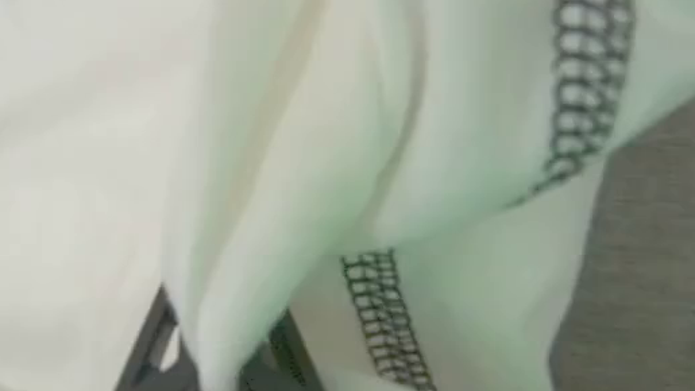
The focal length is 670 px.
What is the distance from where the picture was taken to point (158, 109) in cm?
17.8

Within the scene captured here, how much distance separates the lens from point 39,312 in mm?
171

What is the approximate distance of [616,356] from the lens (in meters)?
0.150

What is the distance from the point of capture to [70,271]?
171 mm

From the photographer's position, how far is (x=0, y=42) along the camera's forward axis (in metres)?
0.195

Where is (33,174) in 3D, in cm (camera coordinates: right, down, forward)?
(-9.3, -0.6, 18.5)

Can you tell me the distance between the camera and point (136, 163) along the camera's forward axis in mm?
176

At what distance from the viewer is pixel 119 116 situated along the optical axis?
0.182 meters

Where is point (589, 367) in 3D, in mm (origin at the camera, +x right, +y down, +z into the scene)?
(50, 36, 151)

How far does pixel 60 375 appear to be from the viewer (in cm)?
17.0

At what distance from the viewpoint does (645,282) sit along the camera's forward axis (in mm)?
151

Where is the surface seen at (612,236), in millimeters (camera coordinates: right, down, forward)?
(56, 9, 155)
